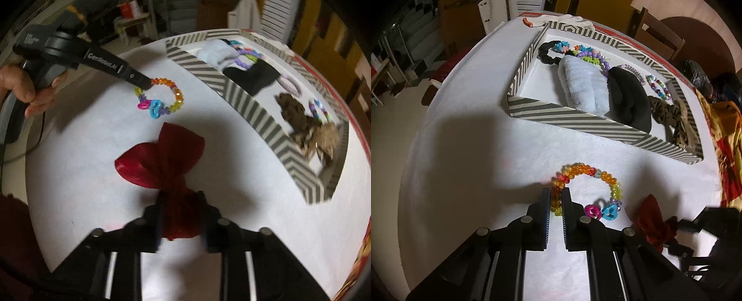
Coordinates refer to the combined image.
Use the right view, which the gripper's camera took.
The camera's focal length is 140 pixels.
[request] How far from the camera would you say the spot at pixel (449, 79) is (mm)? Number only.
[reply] 155
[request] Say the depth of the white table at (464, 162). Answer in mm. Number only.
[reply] 122
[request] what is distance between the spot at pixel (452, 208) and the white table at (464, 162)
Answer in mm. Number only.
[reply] 50
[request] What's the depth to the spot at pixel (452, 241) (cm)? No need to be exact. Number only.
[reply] 10
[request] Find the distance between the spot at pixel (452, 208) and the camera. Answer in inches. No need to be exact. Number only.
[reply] 4
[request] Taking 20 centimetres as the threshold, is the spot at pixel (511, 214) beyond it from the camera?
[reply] Nope
